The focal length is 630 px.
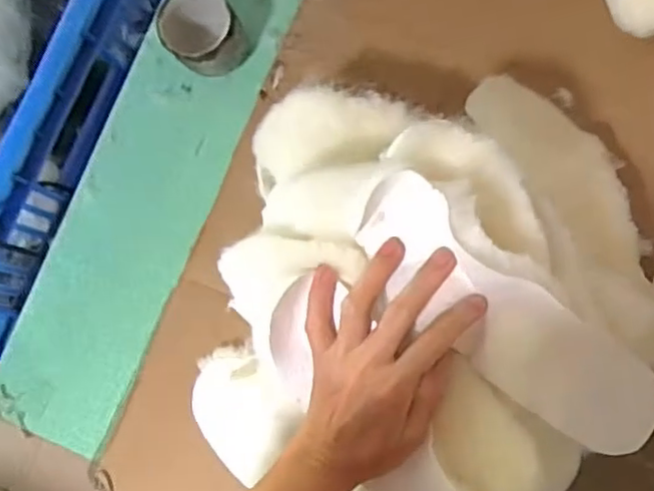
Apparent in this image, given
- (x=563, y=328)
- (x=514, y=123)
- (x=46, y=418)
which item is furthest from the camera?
(x=46, y=418)

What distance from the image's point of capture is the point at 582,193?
429mm

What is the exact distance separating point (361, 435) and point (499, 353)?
0.099m

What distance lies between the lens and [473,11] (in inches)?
22.40

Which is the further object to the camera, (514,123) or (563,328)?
(514,123)

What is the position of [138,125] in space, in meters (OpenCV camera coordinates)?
(-0.163, -0.103, 0.616)

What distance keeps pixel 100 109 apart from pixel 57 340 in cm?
21.0

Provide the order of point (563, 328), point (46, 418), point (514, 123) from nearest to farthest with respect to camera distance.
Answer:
point (563, 328) < point (514, 123) < point (46, 418)

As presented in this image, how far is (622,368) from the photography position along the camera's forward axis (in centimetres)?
35.3

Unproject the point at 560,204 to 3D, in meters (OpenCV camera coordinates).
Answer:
(0.164, -0.028, 0.423)

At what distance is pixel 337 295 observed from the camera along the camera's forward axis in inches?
15.91

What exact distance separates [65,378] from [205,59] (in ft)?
0.970

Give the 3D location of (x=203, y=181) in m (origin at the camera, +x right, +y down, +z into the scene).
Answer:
(-0.104, -0.053, 0.595)

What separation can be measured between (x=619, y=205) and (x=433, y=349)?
0.182 metres

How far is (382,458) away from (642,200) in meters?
0.292

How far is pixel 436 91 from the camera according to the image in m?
0.539

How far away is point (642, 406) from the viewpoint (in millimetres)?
356

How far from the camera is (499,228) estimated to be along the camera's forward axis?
0.372m

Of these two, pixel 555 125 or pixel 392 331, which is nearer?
pixel 392 331

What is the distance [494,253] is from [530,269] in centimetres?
2.5

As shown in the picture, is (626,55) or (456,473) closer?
(456,473)

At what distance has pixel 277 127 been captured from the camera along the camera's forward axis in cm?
48.1

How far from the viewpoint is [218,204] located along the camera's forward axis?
1.885 ft
